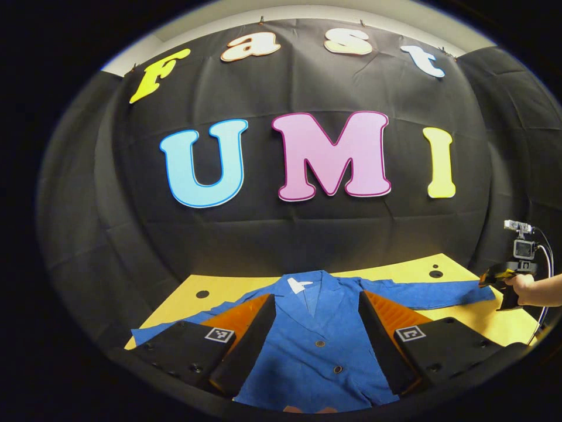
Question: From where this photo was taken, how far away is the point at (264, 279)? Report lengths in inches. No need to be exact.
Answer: approx. 27 inches

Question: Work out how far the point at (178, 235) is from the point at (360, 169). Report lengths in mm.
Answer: approx. 744 millimeters

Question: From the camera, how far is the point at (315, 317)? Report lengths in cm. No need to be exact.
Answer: approx. 39 centimeters

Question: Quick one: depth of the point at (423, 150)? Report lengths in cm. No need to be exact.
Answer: approx. 50 centimeters

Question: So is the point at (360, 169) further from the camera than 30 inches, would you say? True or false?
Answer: false

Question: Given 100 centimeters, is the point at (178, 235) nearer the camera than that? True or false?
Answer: true

